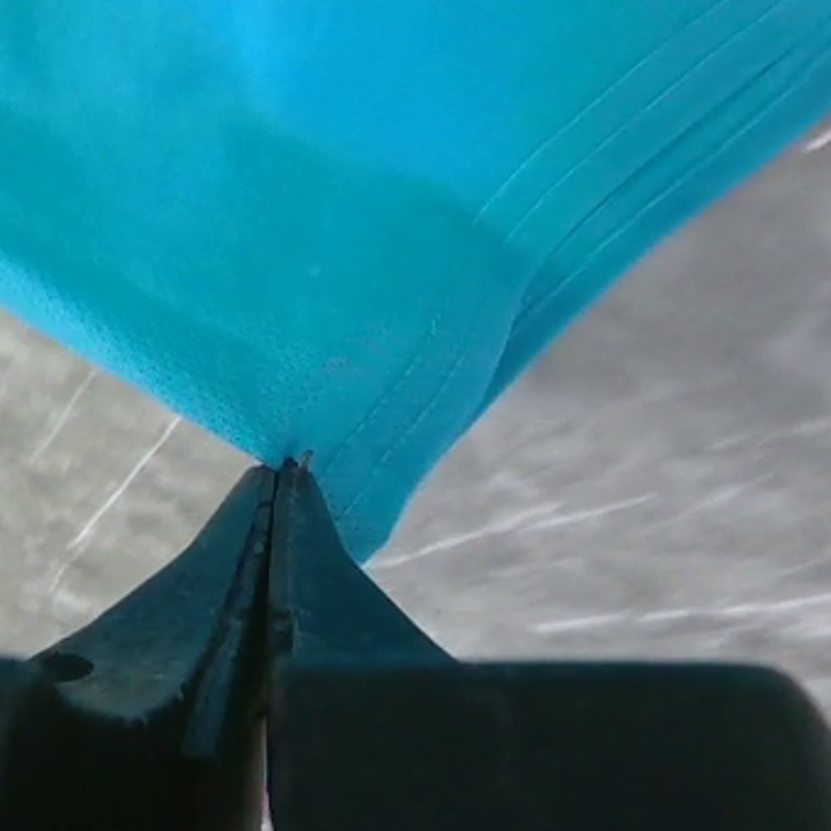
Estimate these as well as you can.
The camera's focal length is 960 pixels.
Ignoring left-right and up-down, how far ahead of the fingers along the gripper's axis is the teal cloth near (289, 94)? Reply in plain English.
7.1 cm more.
If the jaws kept going straight ahead, would they pass within 5 cm of the teal cloth?
yep
